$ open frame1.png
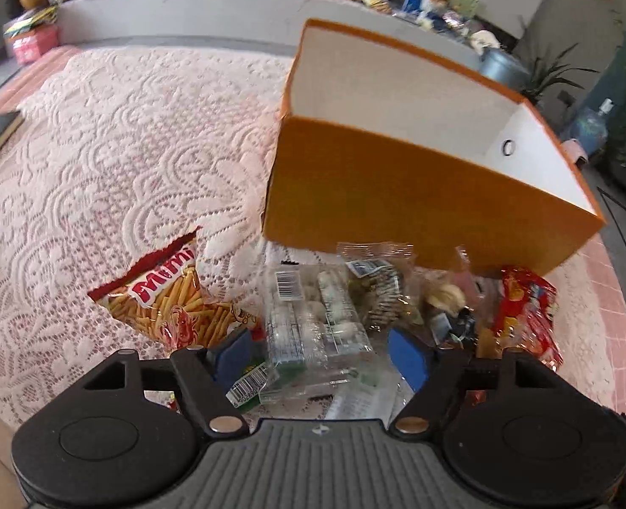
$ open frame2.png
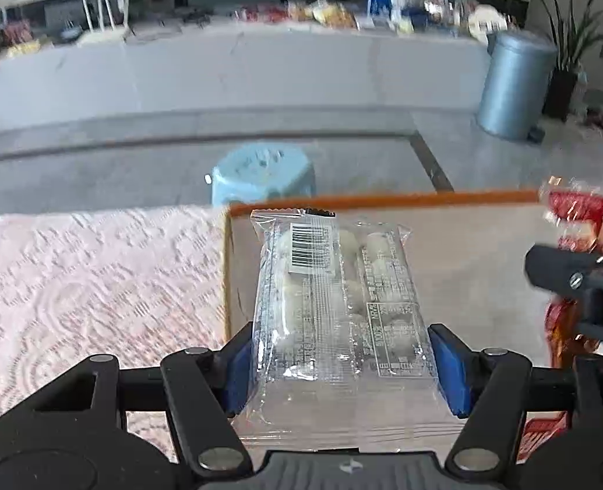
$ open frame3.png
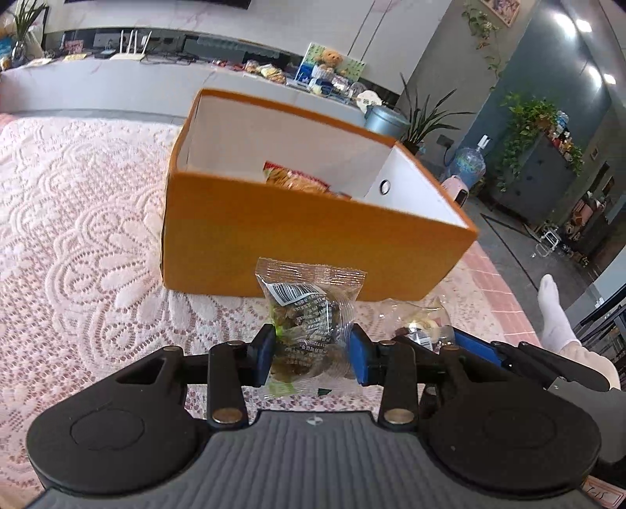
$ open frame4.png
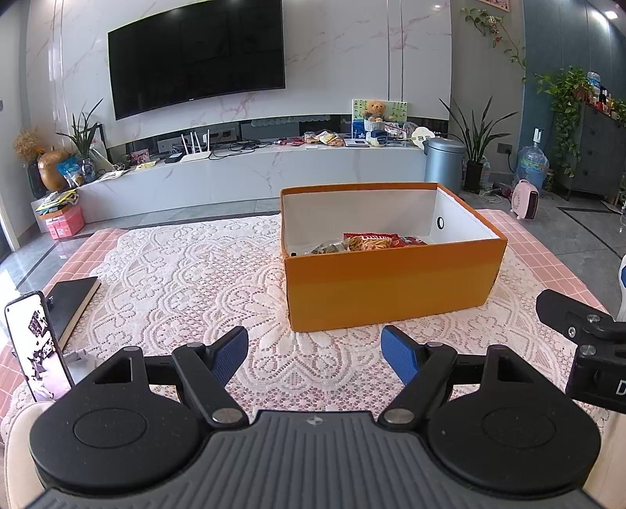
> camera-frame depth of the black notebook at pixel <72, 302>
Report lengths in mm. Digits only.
389
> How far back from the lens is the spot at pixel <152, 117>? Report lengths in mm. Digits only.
1628
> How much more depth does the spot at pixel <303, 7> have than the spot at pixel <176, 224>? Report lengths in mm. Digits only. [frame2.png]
1100
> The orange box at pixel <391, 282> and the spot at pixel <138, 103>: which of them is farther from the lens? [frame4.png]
spot at pixel <138, 103>
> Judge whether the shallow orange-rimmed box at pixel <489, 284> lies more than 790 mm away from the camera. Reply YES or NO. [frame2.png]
NO.
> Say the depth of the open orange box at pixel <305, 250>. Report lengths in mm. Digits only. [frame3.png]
227
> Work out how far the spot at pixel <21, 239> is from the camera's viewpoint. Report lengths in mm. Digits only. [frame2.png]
429
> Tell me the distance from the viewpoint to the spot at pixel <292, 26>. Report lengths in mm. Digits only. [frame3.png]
1319
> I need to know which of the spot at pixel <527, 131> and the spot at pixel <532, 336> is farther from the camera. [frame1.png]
spot at pixel <527, 131>
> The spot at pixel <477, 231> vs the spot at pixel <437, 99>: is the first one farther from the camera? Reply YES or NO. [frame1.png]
NO.
